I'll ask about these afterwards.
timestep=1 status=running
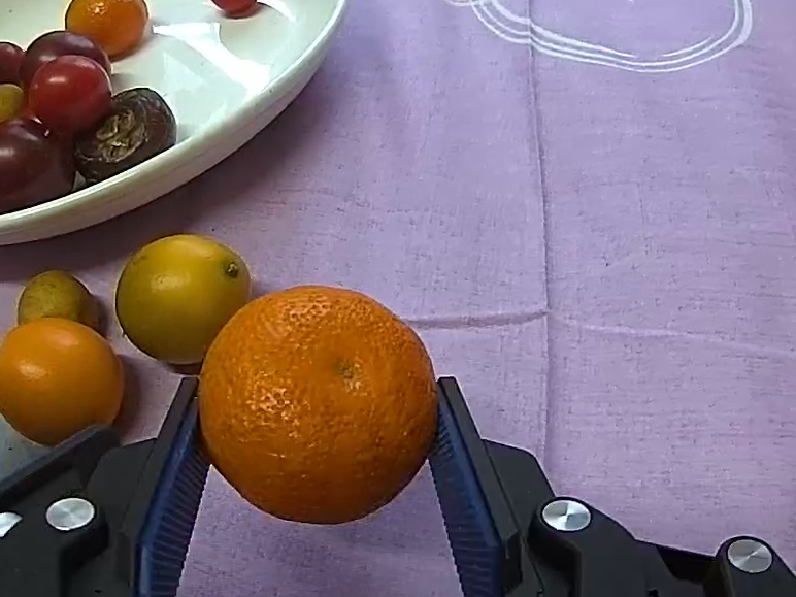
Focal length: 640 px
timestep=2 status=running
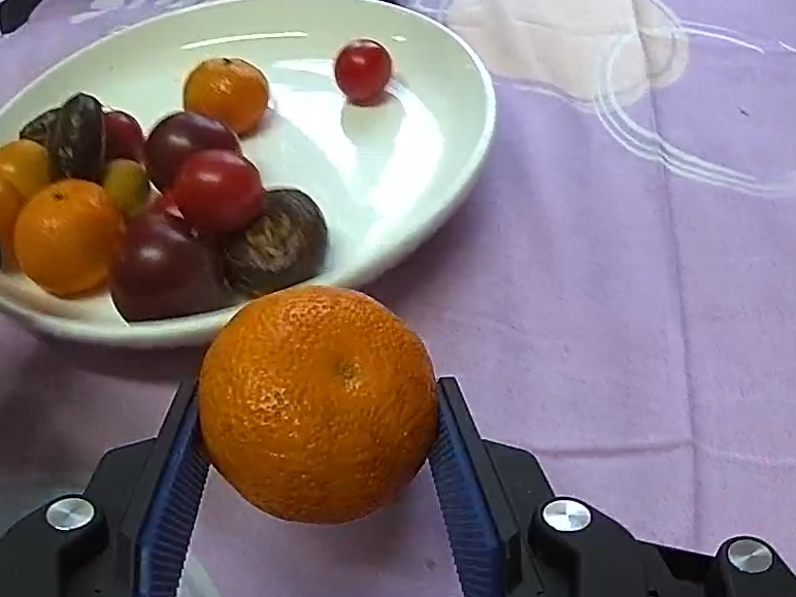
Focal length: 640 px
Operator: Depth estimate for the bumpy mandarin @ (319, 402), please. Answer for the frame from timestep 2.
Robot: 10.0 cm
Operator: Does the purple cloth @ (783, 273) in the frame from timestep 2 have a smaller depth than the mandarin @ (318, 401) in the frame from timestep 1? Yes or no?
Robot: No
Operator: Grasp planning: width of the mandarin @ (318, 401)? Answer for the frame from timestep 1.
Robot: 4.2 cm
